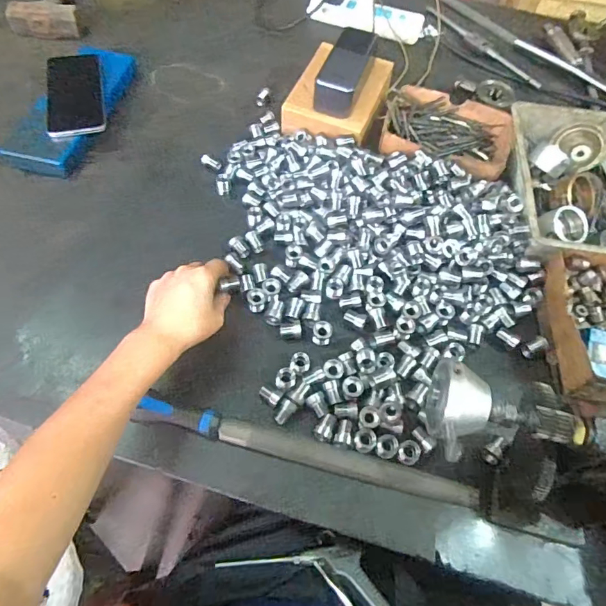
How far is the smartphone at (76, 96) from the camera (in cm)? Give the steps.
Opposite edges: (76, 54), (76, 136)
True size across the line of sight ≈ 11.9 cm
Size in pixels = 136 - 54 = 82 px
Focal length ≈ 450 px
Distance from the camera = focal length * true size / size in pixels = 450 * 11.9 / 82 = 65.3 cm
